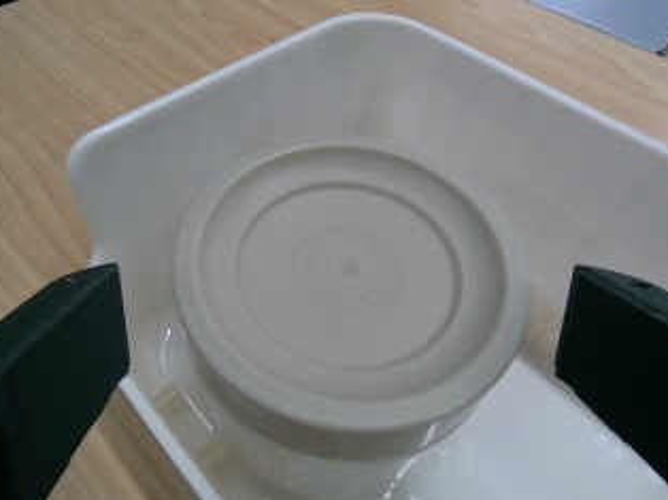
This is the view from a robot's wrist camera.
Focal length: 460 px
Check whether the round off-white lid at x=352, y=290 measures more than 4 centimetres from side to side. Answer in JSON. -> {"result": true}
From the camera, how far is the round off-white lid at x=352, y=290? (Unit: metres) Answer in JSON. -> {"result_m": 0.103}
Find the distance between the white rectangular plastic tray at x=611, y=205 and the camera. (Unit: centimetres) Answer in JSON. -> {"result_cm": 14.1}
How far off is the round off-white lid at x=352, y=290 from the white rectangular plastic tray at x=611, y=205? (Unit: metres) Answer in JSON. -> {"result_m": 0.095}
